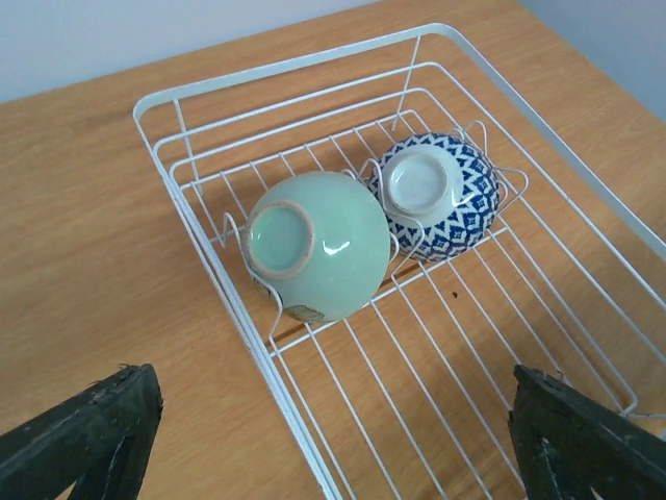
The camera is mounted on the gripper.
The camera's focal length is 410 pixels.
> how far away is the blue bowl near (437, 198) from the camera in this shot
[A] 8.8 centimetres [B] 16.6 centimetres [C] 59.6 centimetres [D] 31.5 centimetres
[D] 31.5 centimetres
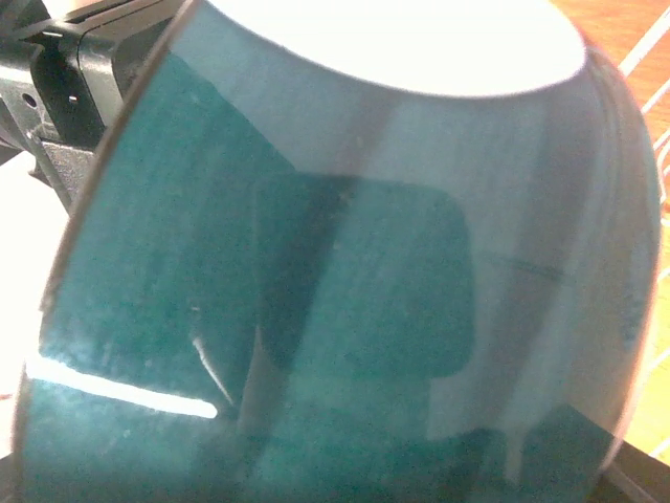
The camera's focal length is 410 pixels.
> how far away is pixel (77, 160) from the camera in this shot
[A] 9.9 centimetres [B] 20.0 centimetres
[A] 9.9 centimetres
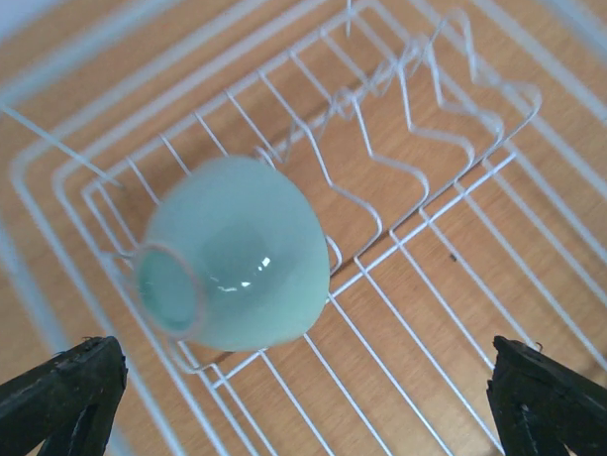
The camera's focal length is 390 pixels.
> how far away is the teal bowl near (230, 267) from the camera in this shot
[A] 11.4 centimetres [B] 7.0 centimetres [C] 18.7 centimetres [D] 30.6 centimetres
[C] 18.7 centimetres
